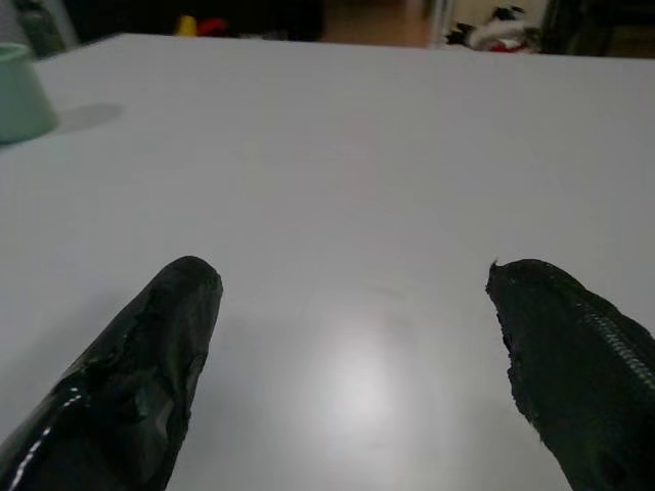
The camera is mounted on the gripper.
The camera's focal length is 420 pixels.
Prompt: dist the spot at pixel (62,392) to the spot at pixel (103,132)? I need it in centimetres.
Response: 40.1 cm

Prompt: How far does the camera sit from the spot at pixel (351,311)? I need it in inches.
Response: 7.8 in

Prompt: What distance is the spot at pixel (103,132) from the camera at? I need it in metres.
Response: 0.395 m

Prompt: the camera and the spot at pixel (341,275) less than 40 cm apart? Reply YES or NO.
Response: YES

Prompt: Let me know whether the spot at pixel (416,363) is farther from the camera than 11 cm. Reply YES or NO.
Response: YES

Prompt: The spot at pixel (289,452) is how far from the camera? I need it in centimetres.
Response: 14.5 cm

